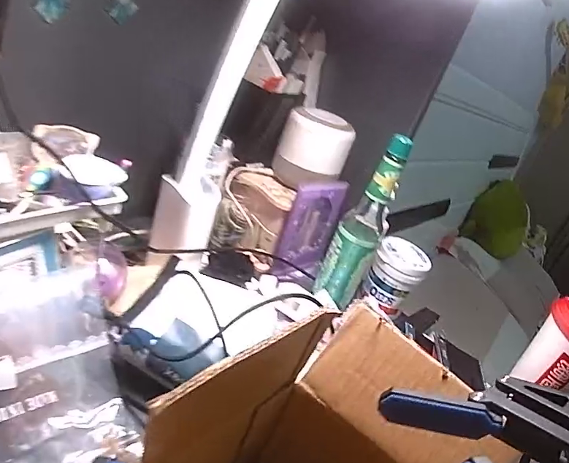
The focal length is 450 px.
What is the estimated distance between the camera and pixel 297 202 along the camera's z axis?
548 mm

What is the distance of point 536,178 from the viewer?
2.416 metres

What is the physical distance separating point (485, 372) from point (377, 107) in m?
0.565

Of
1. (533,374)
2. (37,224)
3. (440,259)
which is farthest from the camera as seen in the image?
(440,259)

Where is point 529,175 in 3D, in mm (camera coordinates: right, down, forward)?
(1472, -409, 2437)

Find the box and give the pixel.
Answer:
(215,449)

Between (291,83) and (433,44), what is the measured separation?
194 millimetres

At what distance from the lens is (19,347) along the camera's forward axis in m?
0.281

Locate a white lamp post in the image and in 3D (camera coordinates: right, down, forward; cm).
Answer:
(235, 84), at (-4.4, -13.8, 39.9)

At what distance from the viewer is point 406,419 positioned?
19.5cm

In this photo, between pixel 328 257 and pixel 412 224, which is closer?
pixel 328 257

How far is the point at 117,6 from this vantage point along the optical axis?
0.423 metres

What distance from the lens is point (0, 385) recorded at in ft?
0.868

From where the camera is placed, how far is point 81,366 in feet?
1.042

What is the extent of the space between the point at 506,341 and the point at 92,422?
936 mm

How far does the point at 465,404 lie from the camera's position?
187 millimetres

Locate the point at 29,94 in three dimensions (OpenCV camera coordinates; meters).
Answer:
(-0.263, -0.159, 0.404)

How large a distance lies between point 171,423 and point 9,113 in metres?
0.383

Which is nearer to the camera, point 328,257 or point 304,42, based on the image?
point 328,257
